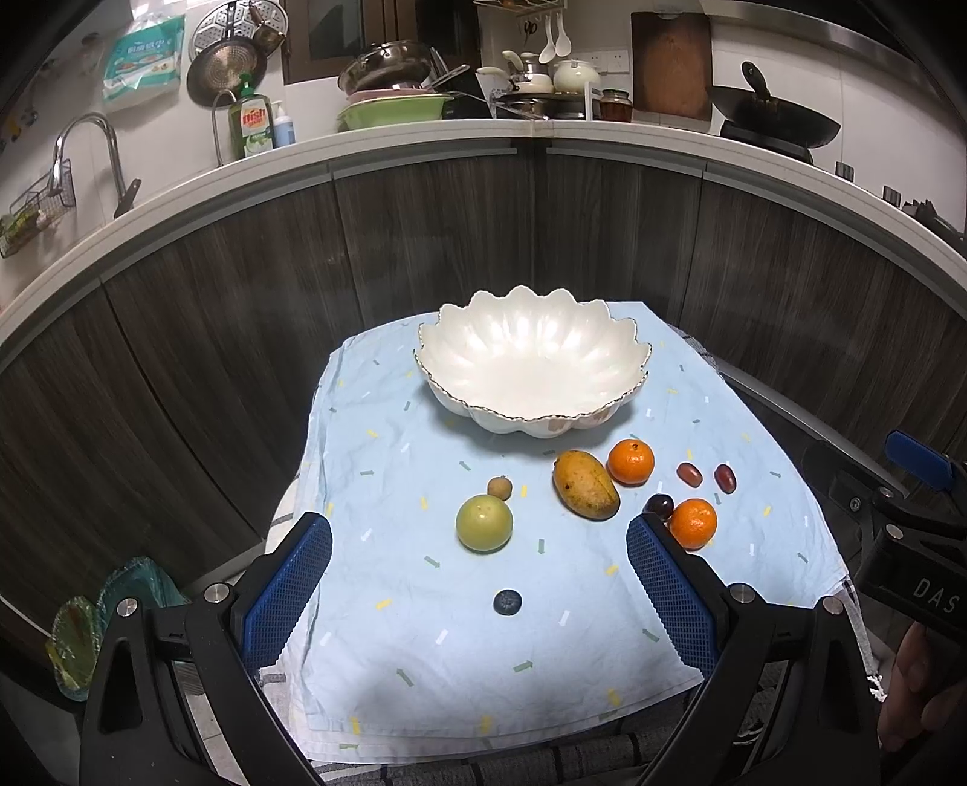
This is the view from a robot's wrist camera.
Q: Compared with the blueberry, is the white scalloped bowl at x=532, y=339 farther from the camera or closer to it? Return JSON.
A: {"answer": "farther"}
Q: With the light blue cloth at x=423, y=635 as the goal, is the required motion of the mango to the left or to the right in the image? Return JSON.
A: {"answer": "left"}
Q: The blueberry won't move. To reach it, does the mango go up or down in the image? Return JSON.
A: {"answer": "down"}
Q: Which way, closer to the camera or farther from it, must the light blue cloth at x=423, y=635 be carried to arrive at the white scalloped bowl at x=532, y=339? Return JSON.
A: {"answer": "farther"}
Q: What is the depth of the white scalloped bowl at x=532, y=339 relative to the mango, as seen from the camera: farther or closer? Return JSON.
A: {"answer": "farther"}
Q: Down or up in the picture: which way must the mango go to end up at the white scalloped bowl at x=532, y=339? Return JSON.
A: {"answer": "up"}
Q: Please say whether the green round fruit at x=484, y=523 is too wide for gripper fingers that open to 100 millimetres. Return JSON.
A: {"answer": false}
